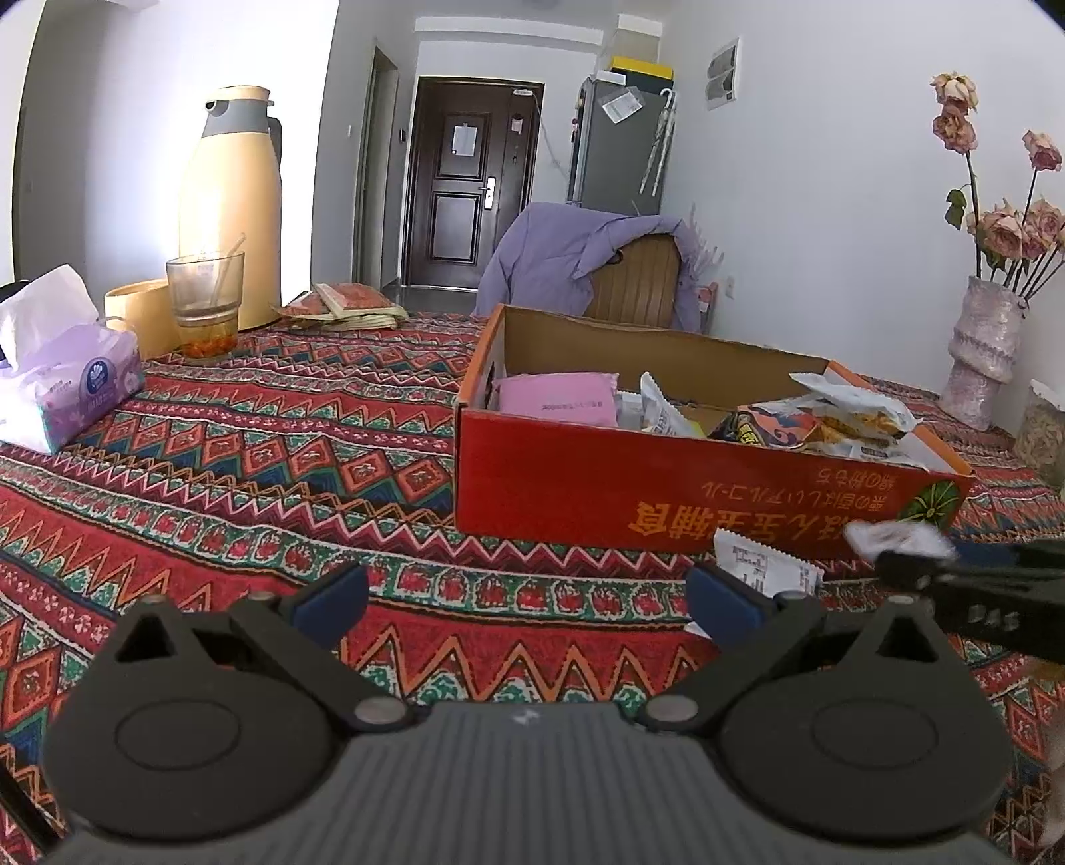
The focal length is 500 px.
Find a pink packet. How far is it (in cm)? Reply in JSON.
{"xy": [582, 398], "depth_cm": 25.3}
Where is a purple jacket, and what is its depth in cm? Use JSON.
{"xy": [549, 253], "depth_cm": 113.9}
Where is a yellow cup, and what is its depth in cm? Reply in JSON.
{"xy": [142, 305], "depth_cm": 38.6}
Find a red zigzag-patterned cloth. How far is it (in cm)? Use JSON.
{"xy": [305, 454], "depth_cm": 28.9}
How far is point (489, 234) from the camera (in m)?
4.370
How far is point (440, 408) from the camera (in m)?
0.374
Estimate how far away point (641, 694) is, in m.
0.169
